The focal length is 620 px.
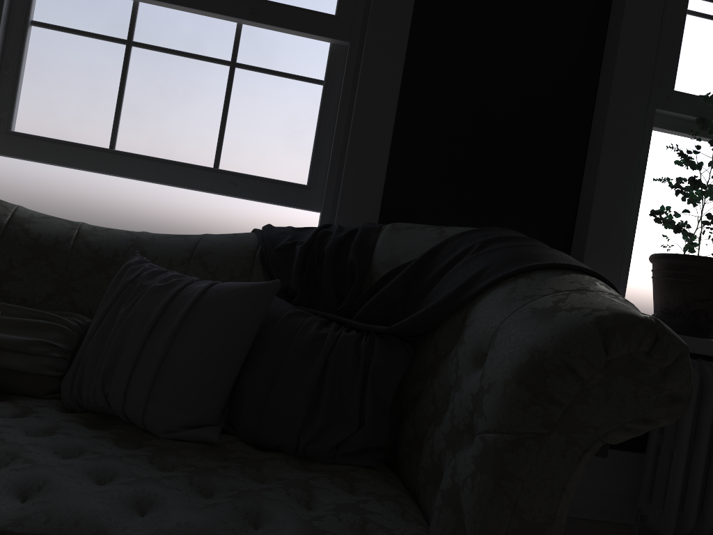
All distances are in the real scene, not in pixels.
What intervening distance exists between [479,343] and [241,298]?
2.12ft

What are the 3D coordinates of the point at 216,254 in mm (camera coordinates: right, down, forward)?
(-460, -83, 2023)

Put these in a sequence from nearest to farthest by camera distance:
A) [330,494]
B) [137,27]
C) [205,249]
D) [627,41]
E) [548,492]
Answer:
1. [548,492]
2. [330,494]
3. [205,249]
4. [137,27]
5. [627,41]

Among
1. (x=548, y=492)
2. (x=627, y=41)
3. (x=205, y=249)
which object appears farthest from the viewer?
(x=627, y=41)

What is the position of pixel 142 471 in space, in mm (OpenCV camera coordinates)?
(-443, 397, 1276)

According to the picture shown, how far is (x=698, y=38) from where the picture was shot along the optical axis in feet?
9.29

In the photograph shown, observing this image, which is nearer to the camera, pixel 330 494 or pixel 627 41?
pixel 330 494

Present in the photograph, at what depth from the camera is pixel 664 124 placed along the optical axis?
2847 mm

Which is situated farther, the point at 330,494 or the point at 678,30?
the point at 678,30

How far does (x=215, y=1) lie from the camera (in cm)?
253

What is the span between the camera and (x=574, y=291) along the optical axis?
4.30ft

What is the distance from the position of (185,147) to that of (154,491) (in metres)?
1.74

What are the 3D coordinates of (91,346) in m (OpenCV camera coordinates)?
(-0.71, 0.18, 1.66)

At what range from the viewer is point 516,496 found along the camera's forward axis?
1.09 meters

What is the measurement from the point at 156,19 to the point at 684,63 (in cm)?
235

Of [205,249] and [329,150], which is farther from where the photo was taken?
[329,150]

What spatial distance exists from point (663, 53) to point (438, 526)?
2.48 metres

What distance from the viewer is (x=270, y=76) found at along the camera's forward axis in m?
2.64

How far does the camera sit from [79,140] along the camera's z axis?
2.55 metres

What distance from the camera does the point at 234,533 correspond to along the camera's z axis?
110cm

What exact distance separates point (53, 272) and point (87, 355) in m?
0.40

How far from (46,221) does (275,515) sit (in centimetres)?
137

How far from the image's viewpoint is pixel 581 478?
2.87m
